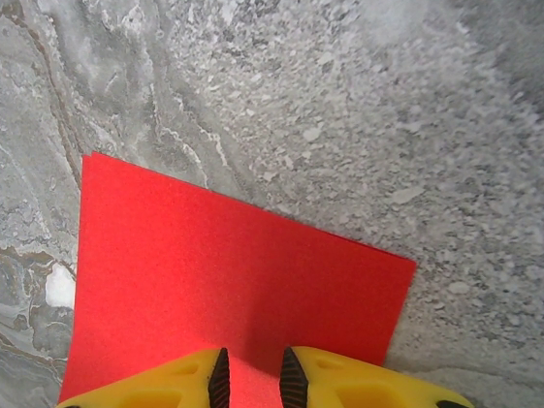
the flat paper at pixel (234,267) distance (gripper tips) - 1.0 in
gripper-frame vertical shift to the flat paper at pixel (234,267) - up by 0.8 in
